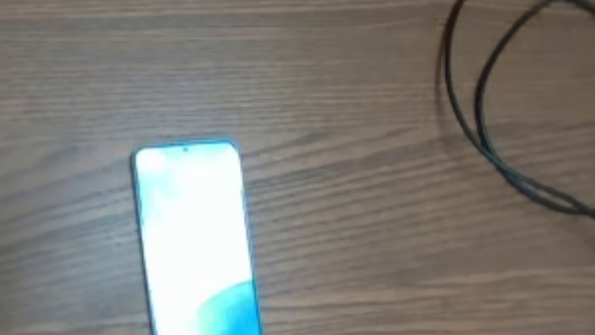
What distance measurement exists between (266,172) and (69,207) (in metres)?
0.144

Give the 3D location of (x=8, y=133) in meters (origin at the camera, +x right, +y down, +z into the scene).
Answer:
(-0.193, -0.024, 0.410)

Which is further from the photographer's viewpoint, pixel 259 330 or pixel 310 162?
pixel 310 162

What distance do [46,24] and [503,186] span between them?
37.3cm

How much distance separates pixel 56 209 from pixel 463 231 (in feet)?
1.023

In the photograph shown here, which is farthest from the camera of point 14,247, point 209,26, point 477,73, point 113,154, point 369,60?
point 477,73

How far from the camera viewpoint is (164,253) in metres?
0.426

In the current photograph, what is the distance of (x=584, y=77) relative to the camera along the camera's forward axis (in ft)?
1.958

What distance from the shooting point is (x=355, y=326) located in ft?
1.560

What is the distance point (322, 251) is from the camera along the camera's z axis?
47.7cm

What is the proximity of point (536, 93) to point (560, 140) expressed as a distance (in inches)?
1.74

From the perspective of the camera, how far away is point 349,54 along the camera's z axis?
0.517 m

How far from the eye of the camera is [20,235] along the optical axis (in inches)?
15.75

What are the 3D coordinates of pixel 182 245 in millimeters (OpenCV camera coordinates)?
(-79, 53, 432)

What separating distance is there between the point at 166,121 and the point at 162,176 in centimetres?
4.3

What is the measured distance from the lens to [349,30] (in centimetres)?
52.1

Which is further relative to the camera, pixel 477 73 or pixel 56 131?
pixel 477 73

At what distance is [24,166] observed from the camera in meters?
0.410

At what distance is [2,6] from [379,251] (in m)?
0.322

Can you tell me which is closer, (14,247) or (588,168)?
(14,247)

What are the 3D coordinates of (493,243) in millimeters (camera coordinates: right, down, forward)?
(153, 61, 532)

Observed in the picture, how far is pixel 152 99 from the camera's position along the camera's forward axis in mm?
452

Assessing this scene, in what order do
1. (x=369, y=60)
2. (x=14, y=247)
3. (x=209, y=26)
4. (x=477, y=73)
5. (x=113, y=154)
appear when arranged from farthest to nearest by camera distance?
(x=477, y=73) > (x=369, y=60) > (x=209, y=26) > (x=113, y=154) > (x=14, y=247)
